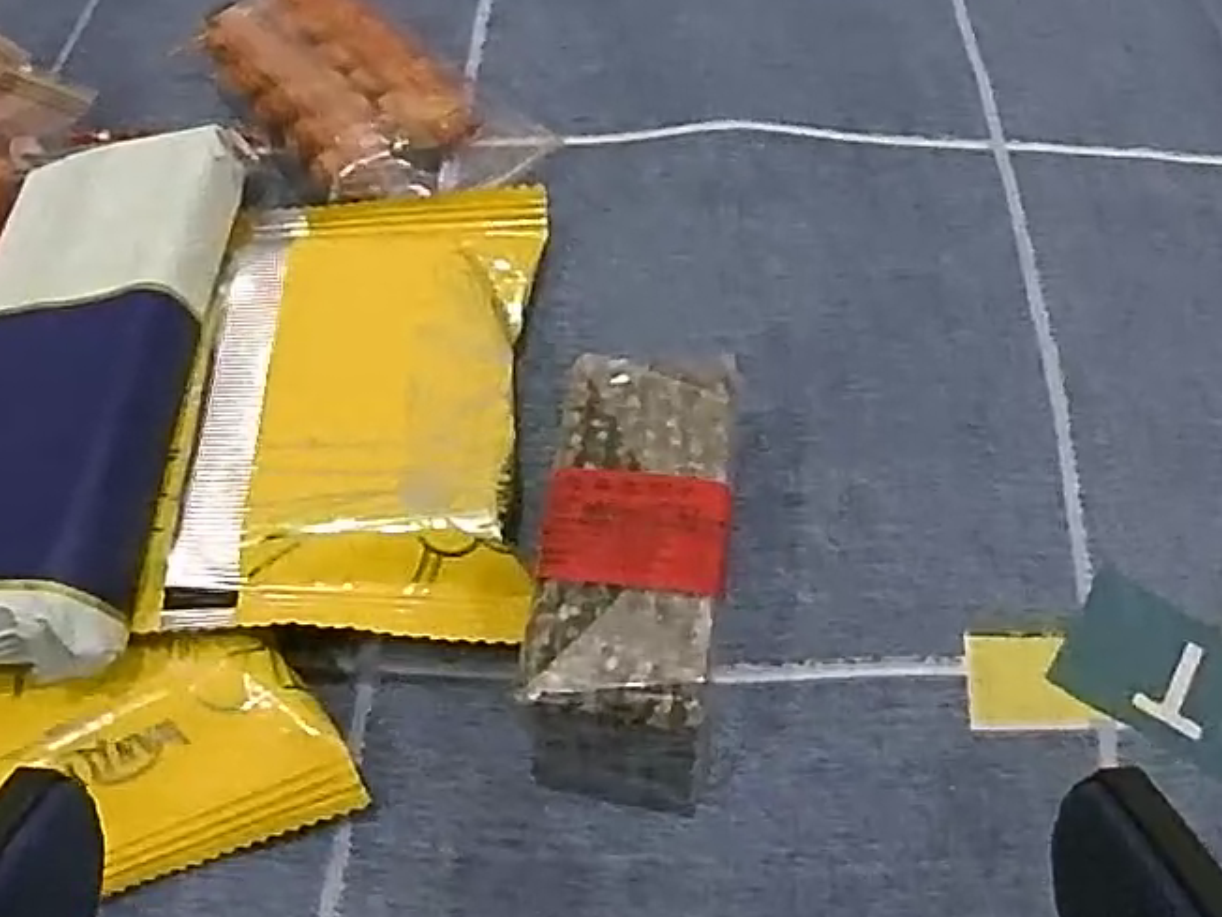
Estimate the physical length of the red label @ [628, 529] from the picture. 2.7 centimetres
Would you say the blue checked cloth @ [1179, 156] or the red label @ [628, 529] is farther from the camera? the blue checked cloth
Length of the straight line joining the blue checked cloth @ [1179, 156] and the red label @ [628, 529]? 17.4 centimetres
